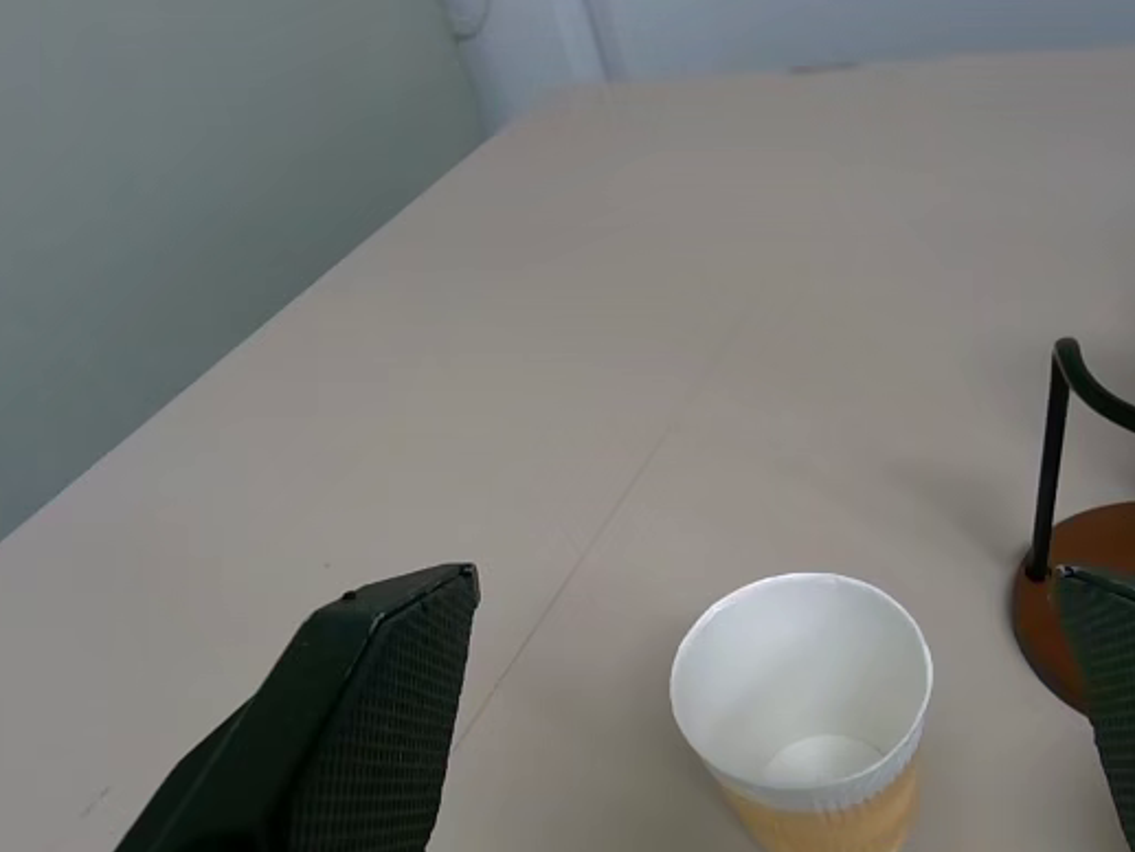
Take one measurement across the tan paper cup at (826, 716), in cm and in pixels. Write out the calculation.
Real size ≈ 6.5 cm
Edge pixels: (723, 786), (927, 649)
Apparent size = √((927 − 723)² + (786 − 649)²) = 246 px
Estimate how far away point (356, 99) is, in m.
0.92
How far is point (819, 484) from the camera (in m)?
0.39
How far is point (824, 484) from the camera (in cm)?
39.3
